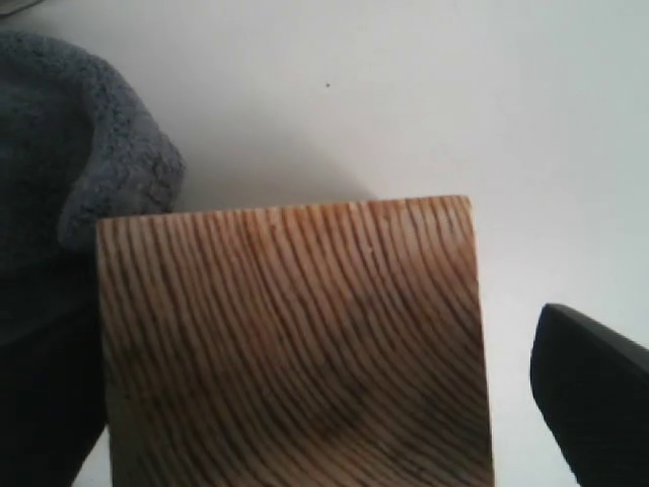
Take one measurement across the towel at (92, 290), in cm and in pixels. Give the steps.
Physical span ≈ 9.8 cm
Edge pixels: (92, 55), (92, 449)
Apparent span = 449 − 55 = 394 px
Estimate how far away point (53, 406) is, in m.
0.09
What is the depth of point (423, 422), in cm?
10.6
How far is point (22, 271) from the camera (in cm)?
14.9
